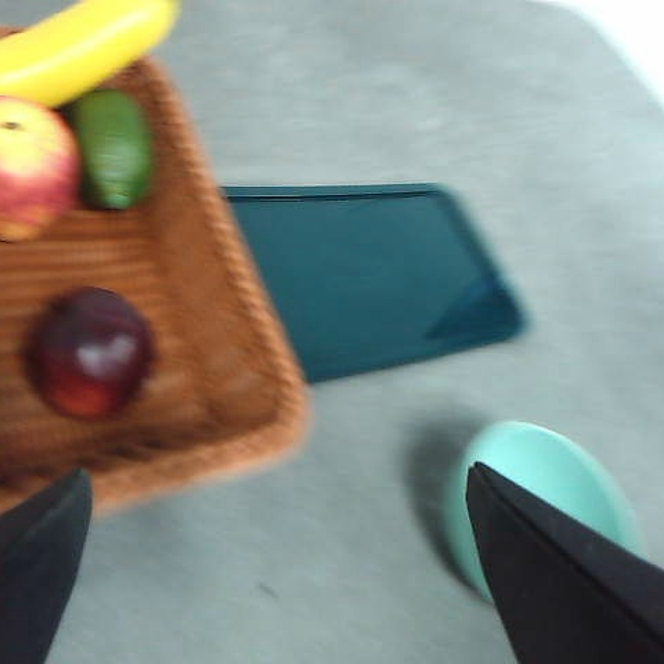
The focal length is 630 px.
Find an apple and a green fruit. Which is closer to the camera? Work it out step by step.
Apple: at (10, 166), depth: about 31.8 cm
Green fruit: at (115, 145), depth: about 36.9 cm
Compare the depths: 31.8 < 36.9
Answer: apple
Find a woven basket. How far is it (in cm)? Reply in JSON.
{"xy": [245, 347], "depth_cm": 35.1}
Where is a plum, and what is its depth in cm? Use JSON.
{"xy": [89, 353], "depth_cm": 29.1}
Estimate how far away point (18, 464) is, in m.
0.310
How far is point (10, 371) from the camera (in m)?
0.330
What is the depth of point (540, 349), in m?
0.528
